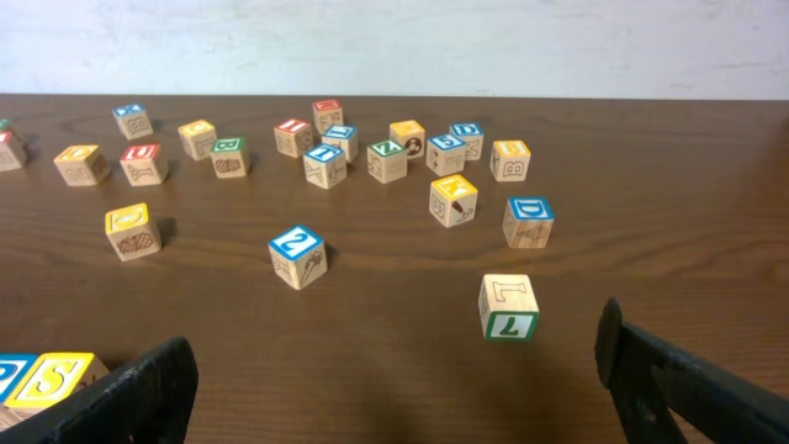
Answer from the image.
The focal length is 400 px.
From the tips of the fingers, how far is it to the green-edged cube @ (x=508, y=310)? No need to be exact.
approx. 0.16m
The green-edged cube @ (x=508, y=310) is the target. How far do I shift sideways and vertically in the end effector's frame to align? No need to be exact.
right: 0.07m, down: 0.08m
